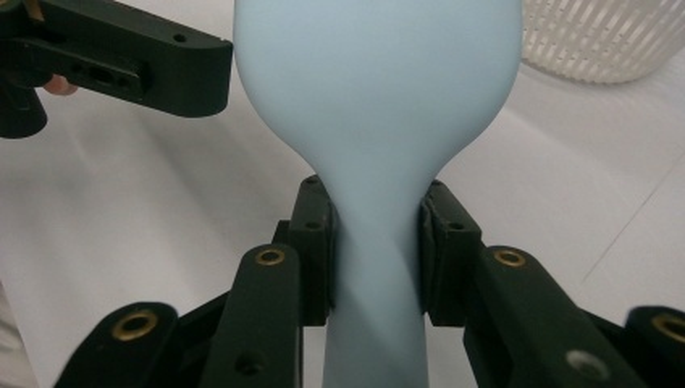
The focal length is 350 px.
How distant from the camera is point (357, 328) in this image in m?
0.084

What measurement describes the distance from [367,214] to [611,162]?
186mm

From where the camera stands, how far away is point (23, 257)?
181 millimetres

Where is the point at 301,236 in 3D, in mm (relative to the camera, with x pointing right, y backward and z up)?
(-9, -75, -9)

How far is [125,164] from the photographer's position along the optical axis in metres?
0.211

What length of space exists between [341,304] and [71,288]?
16.0 cm

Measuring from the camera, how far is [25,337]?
0.161 metres

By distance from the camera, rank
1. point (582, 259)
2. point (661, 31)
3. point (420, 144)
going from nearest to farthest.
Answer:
point (420, 144) → point (582, 259) → point (661, 31)

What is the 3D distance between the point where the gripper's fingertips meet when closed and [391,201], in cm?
3.0

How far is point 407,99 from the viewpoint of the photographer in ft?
0.230

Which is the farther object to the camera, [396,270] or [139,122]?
[139,122]

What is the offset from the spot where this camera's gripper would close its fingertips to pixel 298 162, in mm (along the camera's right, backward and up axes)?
(-35, -94, 25)

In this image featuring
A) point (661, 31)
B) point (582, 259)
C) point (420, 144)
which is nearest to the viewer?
point (420, 144)

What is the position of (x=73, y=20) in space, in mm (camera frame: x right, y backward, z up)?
(-61, -80, 40)

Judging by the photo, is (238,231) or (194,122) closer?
(238,231)

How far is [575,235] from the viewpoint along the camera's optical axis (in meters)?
0.175

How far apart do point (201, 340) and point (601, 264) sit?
182mm

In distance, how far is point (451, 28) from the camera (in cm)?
6.7

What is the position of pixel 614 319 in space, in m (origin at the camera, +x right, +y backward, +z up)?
(0.120, -0.154, -0.055)

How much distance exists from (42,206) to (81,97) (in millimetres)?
87

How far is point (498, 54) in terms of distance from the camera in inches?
2.79

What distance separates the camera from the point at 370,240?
0.084 meters

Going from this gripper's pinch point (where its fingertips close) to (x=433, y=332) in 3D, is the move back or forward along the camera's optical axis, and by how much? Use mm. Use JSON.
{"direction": "forward", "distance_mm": 42}

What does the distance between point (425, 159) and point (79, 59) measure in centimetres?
8.6

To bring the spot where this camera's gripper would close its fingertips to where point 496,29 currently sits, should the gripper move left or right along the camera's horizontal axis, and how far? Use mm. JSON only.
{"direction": "right", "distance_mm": 22}
